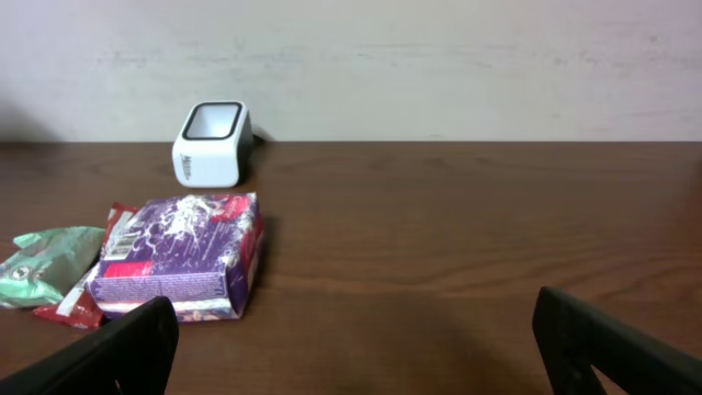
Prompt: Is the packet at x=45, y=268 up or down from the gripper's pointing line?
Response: Down

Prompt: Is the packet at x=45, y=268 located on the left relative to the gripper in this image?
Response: Yes

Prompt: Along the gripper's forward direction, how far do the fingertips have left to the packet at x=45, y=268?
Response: Approx. 17 centimetres

